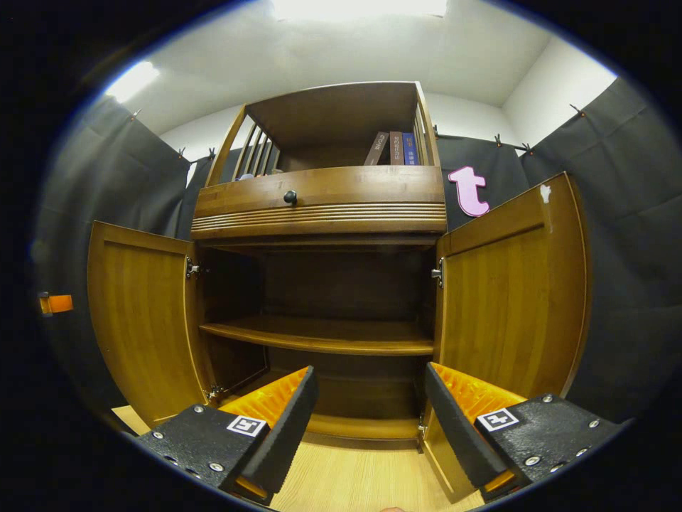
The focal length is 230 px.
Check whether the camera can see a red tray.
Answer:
no
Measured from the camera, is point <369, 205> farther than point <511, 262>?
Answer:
yes
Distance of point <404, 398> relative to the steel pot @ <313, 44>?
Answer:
not found
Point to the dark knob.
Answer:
<290, 196>
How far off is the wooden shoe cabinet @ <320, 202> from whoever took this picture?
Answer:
roughly 414 millimeters
